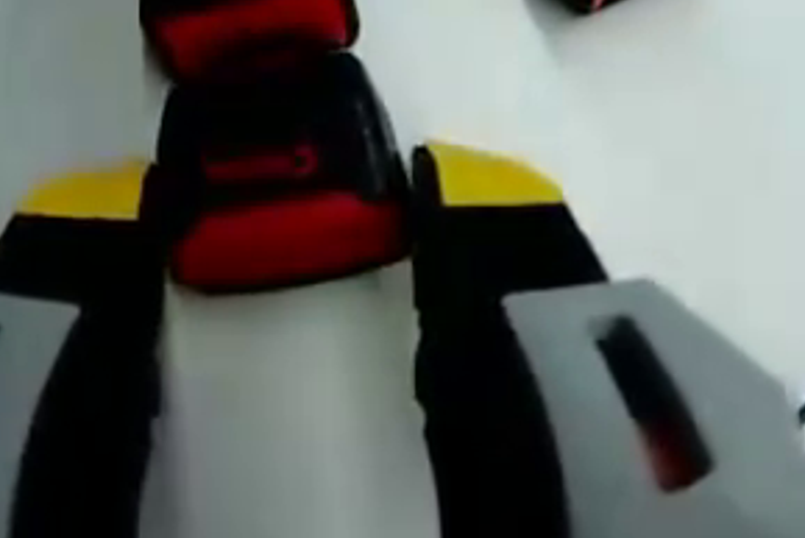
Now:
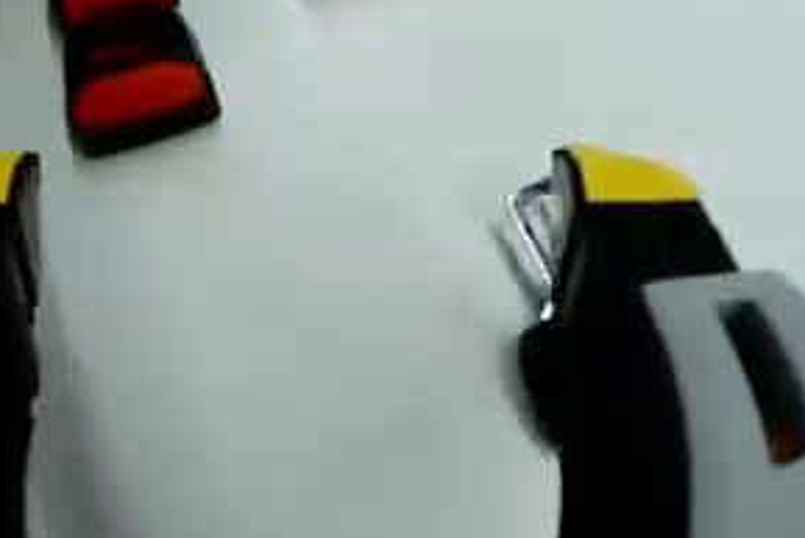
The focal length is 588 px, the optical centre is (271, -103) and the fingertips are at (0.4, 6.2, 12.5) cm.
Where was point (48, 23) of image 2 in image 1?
[143, 47]
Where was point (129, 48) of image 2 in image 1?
[268, 158]
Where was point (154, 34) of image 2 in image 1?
[312, 123]
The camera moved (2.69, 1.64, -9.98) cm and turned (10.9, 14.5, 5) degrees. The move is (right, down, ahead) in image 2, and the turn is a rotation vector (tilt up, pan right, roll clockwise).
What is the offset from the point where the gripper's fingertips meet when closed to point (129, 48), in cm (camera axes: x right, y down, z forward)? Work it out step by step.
Match in image 1: (268, 158)
Lens distortion: large, but it mostly cancels out here
With the camera's turn undone = (268, 158) rotated by (-10.9, -14.5, -5) degrees = (138, 324)
Disparity in y = 324 - 48 = 276 px
Pixels from centre = 324 - (-103) = 427 px
Depth = (focal length * move down - pixels from centre * move ahead) / disparity = (588 * 1.64 - 427 * (-9.98)) / 276 = (964.32 - (-4261.46)) / 276 = 5225.78 / 276 = 18.9 cm
Right of the camera ~ -4.8 cm
Down from the camera ~ 5.1 cm
Offset = (right, down, depth) - fingertips = (-4.8, 5.1, 18.9) - (0.4, 6.2, 12.5) = (-5.2, -1.1, 6.4) cm
Between the fingers? no
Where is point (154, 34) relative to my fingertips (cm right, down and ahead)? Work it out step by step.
Match in image 1: (312, 123)
Lens distortion: small
With the camera's turn undone = (312, 123) rotated by (-10.9, -14.5, -5) degrees = (185, 269)
Disparity in y = 269 - 34 = 235 px
Pixels from centre = 269 - (-103) = 372 px
Depth = (focal length * move down - pixels from centre * move ahead) / disparity = (588 * 1.64 - 372 * (-9.98)) / 235 = (964.32 - (-3712.56)) / 235 = 4676.88 / 235 = 19.9 cm
Right of the camera ~ -4.1 cm
Down from the camera ~ 4.8 cm
Offset = (right, down, depth) - fingertips = (-4.1, 4.8, 19.9) - (0.4, 6.2, 12.5) = (-4.5, -1.4, 7.4) cm
Between the fingers? no
